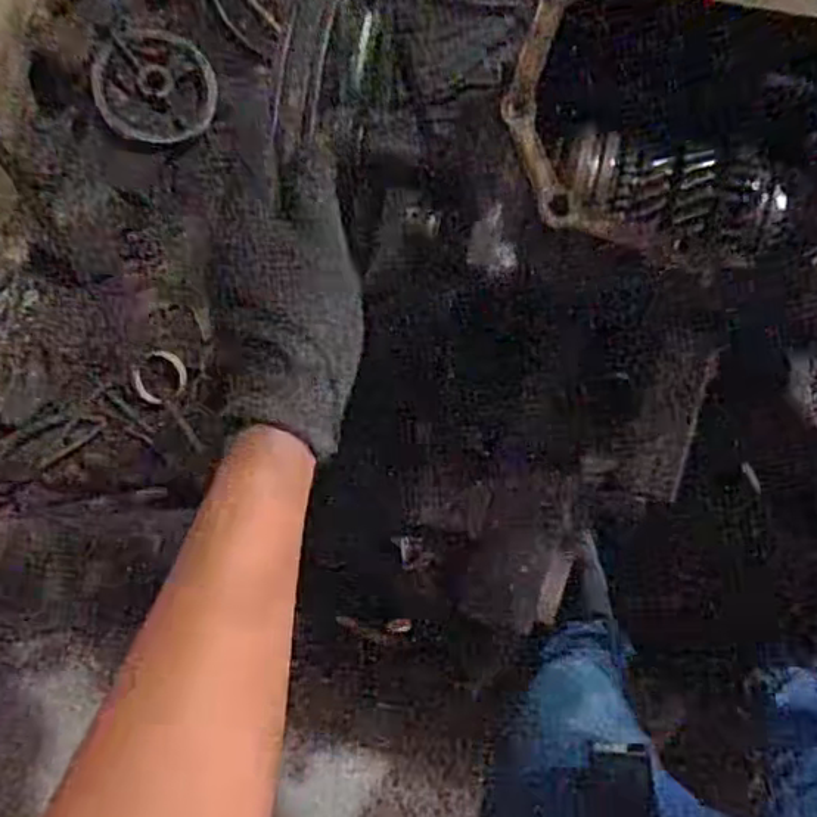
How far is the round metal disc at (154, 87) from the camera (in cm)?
118.5
